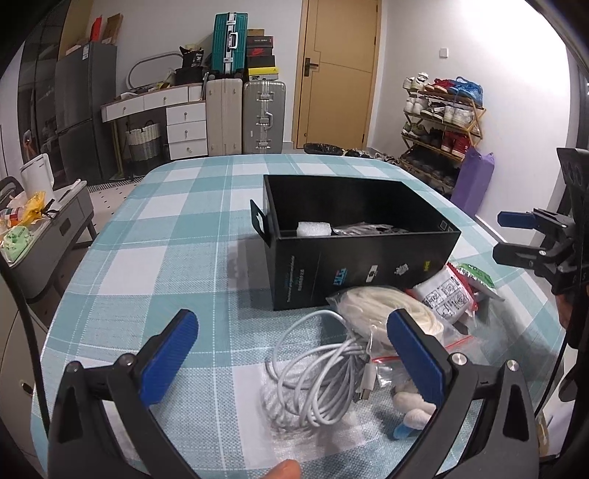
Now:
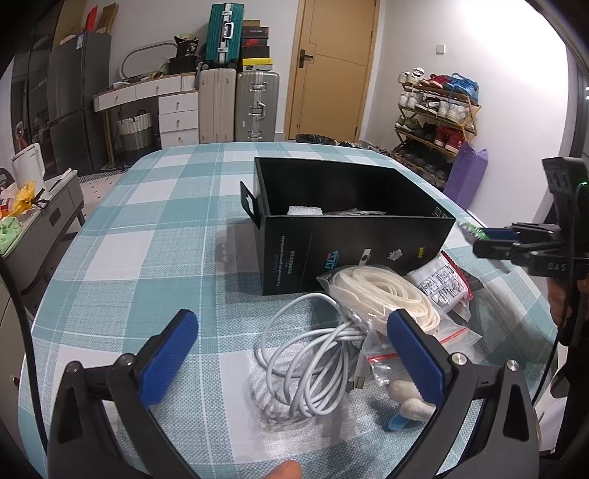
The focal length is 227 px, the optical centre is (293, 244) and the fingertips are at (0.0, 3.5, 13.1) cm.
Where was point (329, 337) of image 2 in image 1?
[337, 351]
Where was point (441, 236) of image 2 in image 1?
[447, 250]
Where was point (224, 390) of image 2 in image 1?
[237, 401]
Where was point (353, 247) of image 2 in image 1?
[360, 264]
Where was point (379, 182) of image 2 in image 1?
[387, 195]
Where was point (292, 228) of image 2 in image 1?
[302, 249]
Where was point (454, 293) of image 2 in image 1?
[459, 305]
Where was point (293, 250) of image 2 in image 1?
[302, 268]
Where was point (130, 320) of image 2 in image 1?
[145, 334]
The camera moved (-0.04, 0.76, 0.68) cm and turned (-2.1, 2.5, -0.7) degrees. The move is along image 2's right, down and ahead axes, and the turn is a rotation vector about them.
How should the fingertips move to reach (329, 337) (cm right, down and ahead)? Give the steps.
In image 1: (337, 351)
Lens distortion: small
Without the rotation = (337, 351) rotated by (2.1, -2.5, 0.7) degrees = (325, 341)
Shift in x = 325 - 329 = -4 px, too small to triangulate
Depth by eye ≈ 10.7 cm
Right of the camera ≈ 1.8 cm
Down from the camera ≈ 4.7 cm
Offset = (right, down, depth) - fingertips = (1.8, 4.7, 10.7) - (0.0, 3.5, 13.1) = (1.8, 1.2, -2.4) cm
If I closed now, would that point be between the fingertips? maybe
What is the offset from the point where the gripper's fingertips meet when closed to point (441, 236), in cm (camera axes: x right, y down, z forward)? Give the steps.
In image 1: (447, 250)
Lens distortion: too large to triangulate
Depth by eye ≈ 18.1 cm
Right of the camera ≈ 14.1 cm
Down from the camera ≈ -0.8 cm
Offset = (right, down, depth) - fingertips = (14.1, -0.8, 18.1) - (0.0, 3.5, 13.1) = (14.1, -4.3, 5.0) cm
If I closed now, would that point be between the fingertips? no
